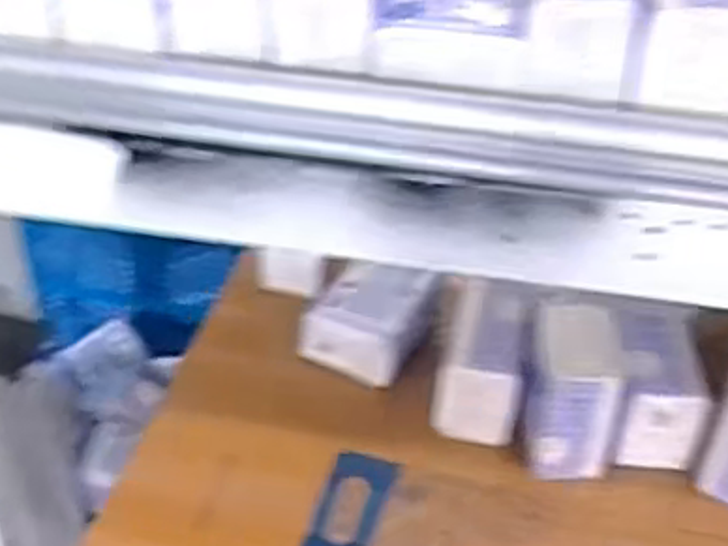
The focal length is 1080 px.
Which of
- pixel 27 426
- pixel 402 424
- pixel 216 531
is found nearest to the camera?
pixel 216 531

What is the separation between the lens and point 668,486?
3.019 feet

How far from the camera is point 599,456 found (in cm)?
91.6

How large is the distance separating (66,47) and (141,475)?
1.244ft

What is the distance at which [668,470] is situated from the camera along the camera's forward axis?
0.928 m

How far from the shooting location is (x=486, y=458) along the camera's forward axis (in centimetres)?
94.2

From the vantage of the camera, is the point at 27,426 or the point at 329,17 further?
the point at 27,426

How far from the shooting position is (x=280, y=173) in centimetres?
68.7

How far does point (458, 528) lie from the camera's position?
872 mm

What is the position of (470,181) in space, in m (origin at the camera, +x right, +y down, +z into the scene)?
(0.064, -0.055, 0.669)

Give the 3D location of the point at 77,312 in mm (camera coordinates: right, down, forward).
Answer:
(-392, 53, 1450)

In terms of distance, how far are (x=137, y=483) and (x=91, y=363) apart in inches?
18.16

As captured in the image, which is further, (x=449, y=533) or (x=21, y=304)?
(x=21, y=304)

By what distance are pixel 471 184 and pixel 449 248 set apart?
0.042 meters

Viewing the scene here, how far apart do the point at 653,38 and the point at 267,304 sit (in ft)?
1.769

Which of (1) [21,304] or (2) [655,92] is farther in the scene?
(1) [21,304]

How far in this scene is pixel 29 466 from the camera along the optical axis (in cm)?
117.7

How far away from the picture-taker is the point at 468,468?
0.927 metres

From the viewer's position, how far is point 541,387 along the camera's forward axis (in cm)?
86.8

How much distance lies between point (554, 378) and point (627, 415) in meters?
0.087

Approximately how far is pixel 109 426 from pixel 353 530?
455 mm

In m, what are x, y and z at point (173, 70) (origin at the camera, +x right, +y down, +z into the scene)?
(-0.120, -0.127, 0.681)

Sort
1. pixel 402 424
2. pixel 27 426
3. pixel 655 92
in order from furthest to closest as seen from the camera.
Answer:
pixel 27 426
pixel 402 424
pixel 655 92
